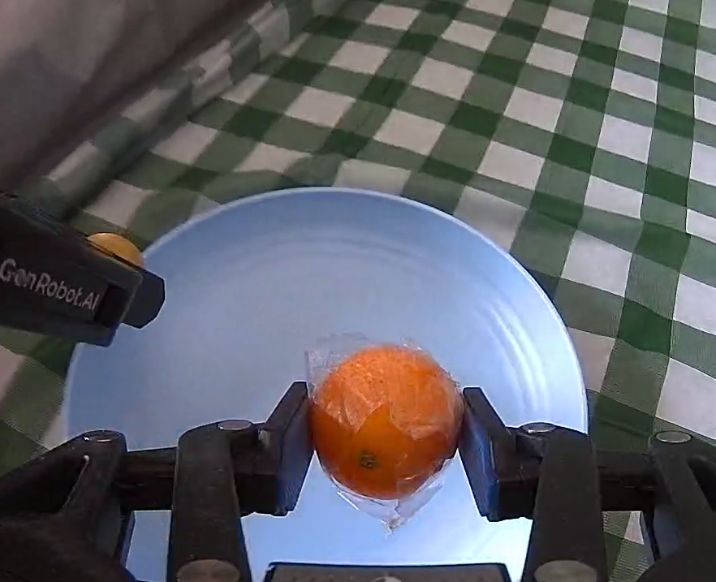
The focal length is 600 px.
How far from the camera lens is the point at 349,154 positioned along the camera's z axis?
0.324 metres

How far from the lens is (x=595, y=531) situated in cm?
6.6

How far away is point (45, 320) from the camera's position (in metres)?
0.120

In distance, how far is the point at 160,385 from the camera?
0.235 m

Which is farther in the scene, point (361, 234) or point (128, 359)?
point (361, 234)

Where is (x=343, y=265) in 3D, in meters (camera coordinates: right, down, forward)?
(-0.006, -0.011, 0.269)

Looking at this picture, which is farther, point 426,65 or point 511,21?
point 511,21

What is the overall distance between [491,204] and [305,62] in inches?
6.62

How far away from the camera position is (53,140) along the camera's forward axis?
293 mm

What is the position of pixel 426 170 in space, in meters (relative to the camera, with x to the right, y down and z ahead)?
(0.036, -0.064, 0.317)

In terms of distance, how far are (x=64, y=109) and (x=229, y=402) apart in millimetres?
185

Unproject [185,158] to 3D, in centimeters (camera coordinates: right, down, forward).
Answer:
(-9.7, -7.3, 32.3)

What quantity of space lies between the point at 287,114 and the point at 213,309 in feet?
0.478

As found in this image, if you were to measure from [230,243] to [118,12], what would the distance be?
6.07 inches

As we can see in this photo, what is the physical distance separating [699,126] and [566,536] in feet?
1.202

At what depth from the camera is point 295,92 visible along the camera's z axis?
1.177 ft

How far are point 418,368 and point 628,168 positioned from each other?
0.842 ft

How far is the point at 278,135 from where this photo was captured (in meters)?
0.334

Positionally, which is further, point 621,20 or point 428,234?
point 621,20

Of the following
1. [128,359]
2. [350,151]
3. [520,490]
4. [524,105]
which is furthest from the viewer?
[524,105]

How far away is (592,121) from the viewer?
0.345 m

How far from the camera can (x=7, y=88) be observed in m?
0.244

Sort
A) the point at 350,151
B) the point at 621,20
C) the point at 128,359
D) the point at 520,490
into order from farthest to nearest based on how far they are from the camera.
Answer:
1. the point at 621,20
2. the point at 350,151
3. the point at 128,359
4. the point at 520,490
